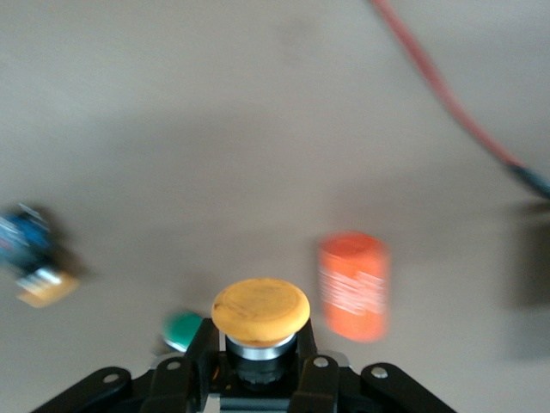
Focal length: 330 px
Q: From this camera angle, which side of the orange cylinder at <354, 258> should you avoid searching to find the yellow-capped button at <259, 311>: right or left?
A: right
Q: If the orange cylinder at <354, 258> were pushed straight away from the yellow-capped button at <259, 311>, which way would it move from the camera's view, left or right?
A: right
